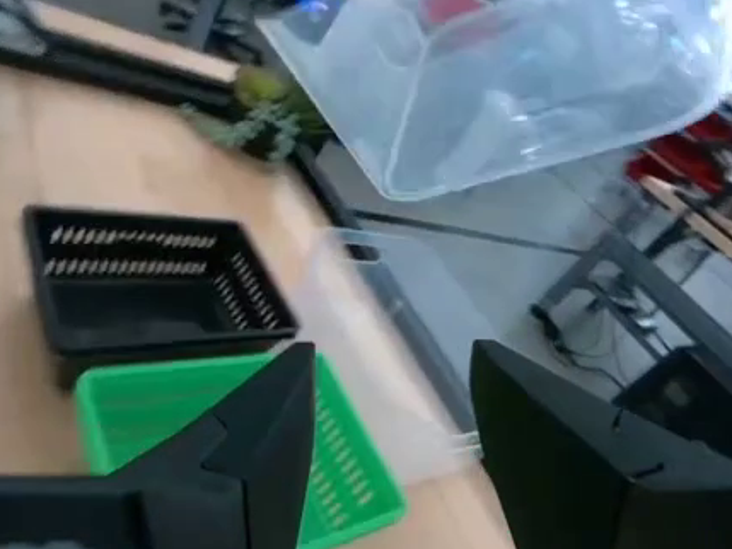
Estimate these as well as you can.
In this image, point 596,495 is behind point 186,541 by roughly 23 mm.
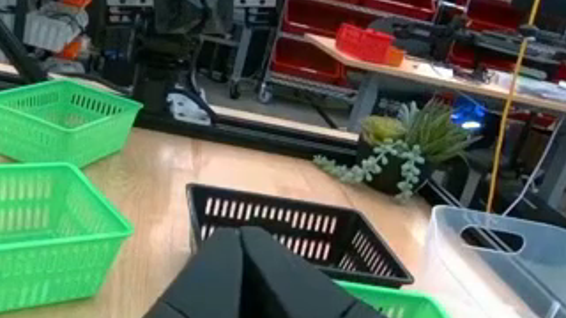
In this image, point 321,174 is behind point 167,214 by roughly 223 mm.
